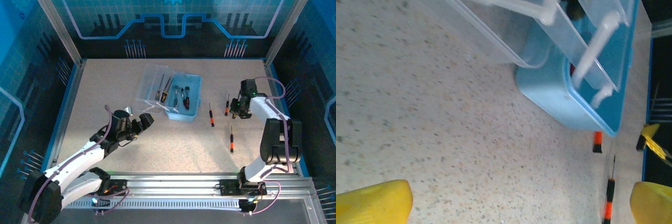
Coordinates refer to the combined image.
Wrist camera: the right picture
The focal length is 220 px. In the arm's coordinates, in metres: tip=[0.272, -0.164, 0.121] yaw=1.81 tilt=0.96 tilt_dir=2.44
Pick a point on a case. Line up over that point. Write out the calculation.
Case: pixel (562, 104)
Where the gripper would land: (410, 159)
Offset right in the picture ~ 0.139 m
Offset up in the picture ~ 0.047 m
Picture right, in the arm's axes = (cos(yaw), sin(yaw)) = (cos(1.81), sin(1.81)) = (-0.237, 0.972)
Picture up, in the arm's axes = (-sin(yaw), cos(yaw)) = (-0.972, -0.237)
Move = offset right * picture right + offset up * picture up = 0.139 * (-0.237, 0.972) + 0.047 * (-0.972, -0.237) = (-0.079, 0.124) m
New position = tip + move = (0.272, -0.164) + (-0.079, 0.124) = (0.193, -0.040) m
Length of the move = sqrt((-0.079)**2 + 0.124**2) = 0.147 m
Lined up before moving (within 0.02 m)? 0.147 >= 0.02, so no
